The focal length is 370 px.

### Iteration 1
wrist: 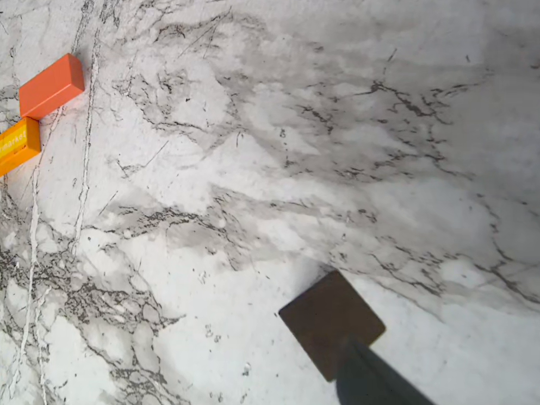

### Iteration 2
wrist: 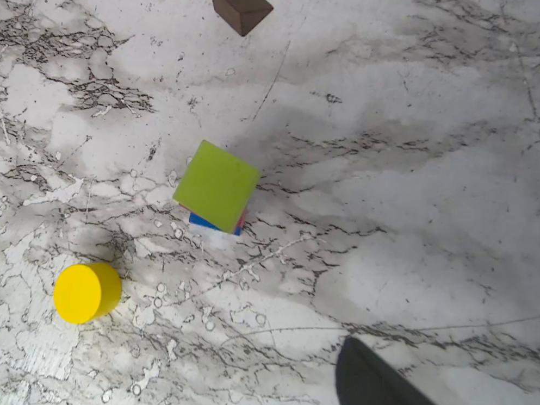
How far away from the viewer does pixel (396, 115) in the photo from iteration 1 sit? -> 7.7 inches
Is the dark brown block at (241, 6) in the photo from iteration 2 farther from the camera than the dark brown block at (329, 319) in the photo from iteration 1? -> yes
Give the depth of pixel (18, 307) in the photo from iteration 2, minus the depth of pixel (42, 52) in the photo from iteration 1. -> -2.4 inches
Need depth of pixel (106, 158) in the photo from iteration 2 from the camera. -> 8.9 inches
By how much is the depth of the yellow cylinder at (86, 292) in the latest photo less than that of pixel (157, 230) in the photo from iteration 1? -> 1.3 inches
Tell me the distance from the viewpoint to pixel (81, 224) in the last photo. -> 8.7 inches
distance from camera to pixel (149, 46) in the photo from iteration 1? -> 9.6 inches
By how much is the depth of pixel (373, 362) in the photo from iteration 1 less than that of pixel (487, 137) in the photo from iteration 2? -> 5.3 inches
